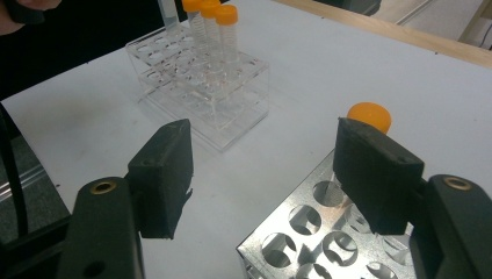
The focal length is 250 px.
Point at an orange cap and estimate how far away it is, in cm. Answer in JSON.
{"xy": [368, 113], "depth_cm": 12.6}
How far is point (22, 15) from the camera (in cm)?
21.6
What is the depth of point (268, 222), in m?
0.148
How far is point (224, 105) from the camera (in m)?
0.274
